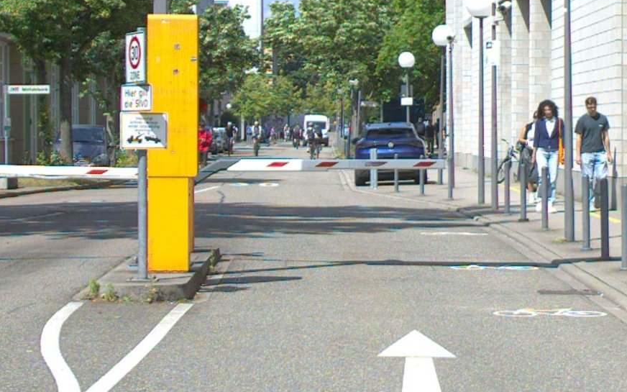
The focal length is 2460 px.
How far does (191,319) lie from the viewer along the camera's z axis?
18182mm

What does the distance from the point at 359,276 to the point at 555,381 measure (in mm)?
8969

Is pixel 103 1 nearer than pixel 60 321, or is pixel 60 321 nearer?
pixel 60 321

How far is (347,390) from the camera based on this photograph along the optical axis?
1369 cm

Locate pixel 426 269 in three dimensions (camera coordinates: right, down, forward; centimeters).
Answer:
(112, 73, 2455)

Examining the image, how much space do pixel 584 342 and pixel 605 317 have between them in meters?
2.19

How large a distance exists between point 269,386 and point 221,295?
6569 mm

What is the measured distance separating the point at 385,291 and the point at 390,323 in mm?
3173

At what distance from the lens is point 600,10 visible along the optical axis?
45.5 m

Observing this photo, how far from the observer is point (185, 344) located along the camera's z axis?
1632 cm

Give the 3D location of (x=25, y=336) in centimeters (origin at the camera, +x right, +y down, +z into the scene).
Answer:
(-195, 95, 1672)

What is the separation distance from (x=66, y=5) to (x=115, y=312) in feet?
136

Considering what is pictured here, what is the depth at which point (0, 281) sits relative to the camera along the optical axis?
22371mm

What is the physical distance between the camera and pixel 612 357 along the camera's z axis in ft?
51.7

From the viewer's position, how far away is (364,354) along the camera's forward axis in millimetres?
15809

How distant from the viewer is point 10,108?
73206 millimetres

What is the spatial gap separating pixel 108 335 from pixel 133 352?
3.69ft

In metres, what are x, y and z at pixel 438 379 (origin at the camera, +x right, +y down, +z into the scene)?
(0.72, 1.06, 14.31)

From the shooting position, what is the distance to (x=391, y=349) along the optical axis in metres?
16.0
